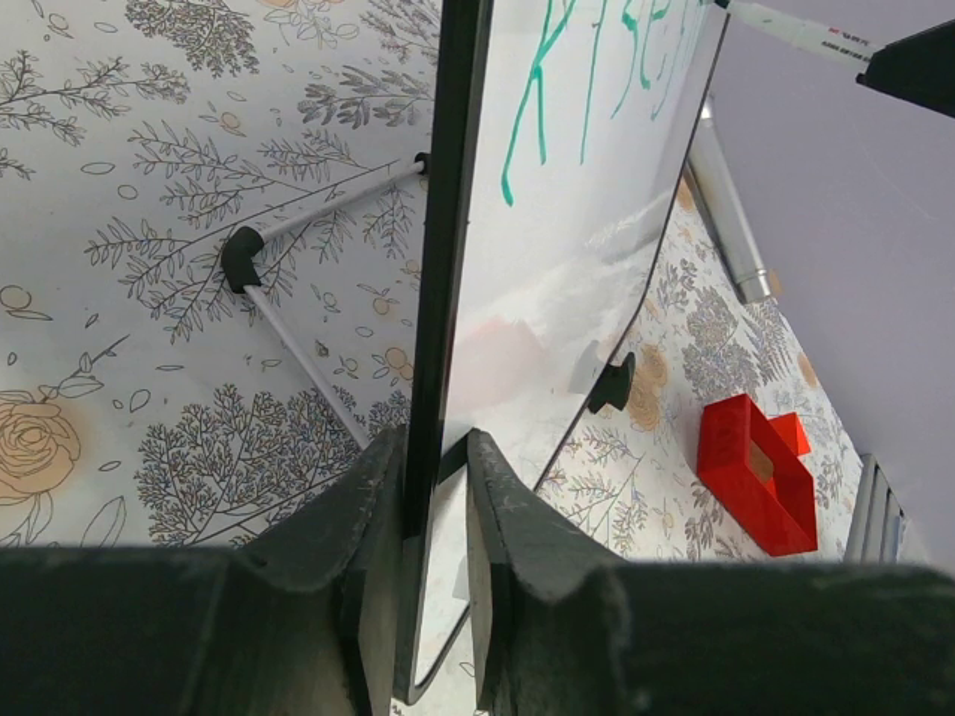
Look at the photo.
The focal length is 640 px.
Q1. Would the marker located at [818, 38] survive a crop that discards the right half of the image?
Options: yes | no
A1. no

Q2. To close up the packing gap between the gripper and the marker located at [818, 38], which direction should the marker located at [818, 38] be pushed, as seen from the camera, right or left?
Options: left | right
A2. left

